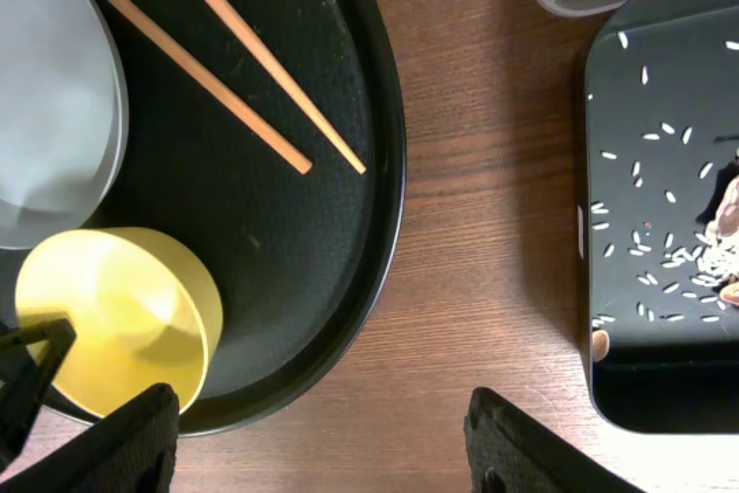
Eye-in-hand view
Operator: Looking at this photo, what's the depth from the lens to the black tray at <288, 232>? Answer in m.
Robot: 0.252m
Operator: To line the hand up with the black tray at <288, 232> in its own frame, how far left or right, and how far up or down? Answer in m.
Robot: left: 0.019m, down: 0.026m
